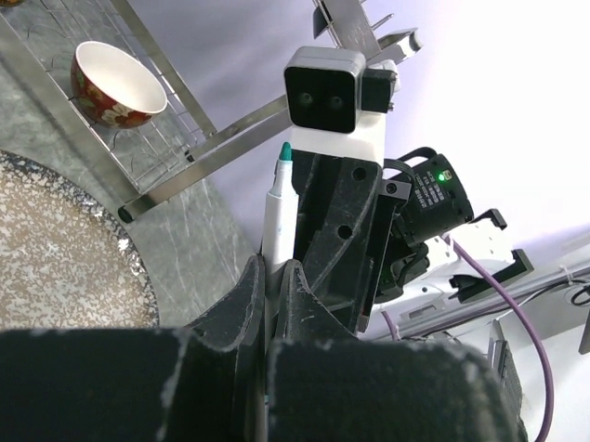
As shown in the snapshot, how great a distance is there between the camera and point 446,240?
1.264 feet

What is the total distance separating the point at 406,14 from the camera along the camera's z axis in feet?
2.17

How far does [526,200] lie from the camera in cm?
74.7

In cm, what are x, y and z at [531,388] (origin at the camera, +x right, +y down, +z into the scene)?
(60.6, 43.1, 92.2)

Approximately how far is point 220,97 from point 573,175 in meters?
0.73

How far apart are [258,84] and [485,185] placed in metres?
0.51

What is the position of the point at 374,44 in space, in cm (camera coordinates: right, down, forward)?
(8.0, -17.8, 36.5)

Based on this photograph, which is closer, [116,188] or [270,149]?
[116,188]

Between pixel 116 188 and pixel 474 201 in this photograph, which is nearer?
pixel 116 188

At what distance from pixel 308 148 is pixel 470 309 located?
0.70m

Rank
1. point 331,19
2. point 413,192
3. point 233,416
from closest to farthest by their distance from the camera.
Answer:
point 233,416 < point 413,192 < point 331,19

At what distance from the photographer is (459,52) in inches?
26.51

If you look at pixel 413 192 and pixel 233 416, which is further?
pixel 413 192

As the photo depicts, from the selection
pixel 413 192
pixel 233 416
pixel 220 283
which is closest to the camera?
pixel 233 416

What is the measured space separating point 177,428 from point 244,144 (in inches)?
15.95

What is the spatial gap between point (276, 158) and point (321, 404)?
2.481 ft

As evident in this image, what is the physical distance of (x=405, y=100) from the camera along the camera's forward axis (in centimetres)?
71.1

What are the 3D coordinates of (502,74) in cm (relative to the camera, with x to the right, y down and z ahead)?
(38.9, -27.5, 67.8)

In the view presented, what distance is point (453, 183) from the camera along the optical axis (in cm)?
25.9

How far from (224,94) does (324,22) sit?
1.263 ft

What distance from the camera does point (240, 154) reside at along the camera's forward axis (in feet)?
1.41

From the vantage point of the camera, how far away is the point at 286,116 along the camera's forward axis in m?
0.41

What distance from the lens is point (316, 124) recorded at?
21.9 cm
